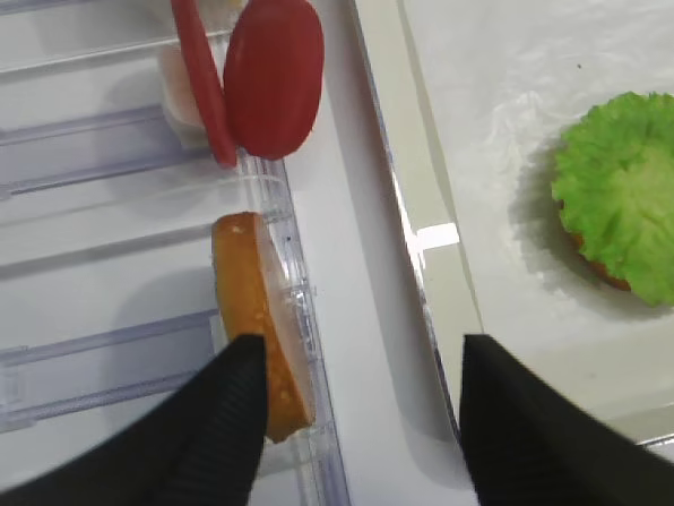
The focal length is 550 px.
Which side should I shove the lettuce from, right or left, so it slides out of the frame across the closer side edge? Format: JSON
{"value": "left"}

To reach the lettuce from the image centre, should the gripper move towards or away from the image's left edge? Format: JSON
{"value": "away from"}

